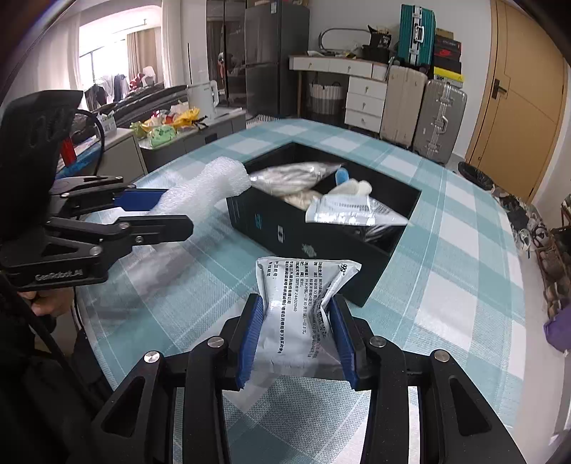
Q1. Who's closer to the camera, the crinkly silver foil packet at (303, 303) or point (362, 107)? Return JSON.
A1. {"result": "crinkly silver foil packet at (303, 303)"}

Q2. Which one is more distant from the lens: point (235, 333) or point (213, 241)? Return JSON.
A2. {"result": "point (213, 241)"}

Q3. Point (387, 407) is how far from the camera (mm)? Return JSON.
A3. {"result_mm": 46}

Q4. Say the depth of point (162, 142). In mm, please. Return JSON.
A4. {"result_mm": 728}

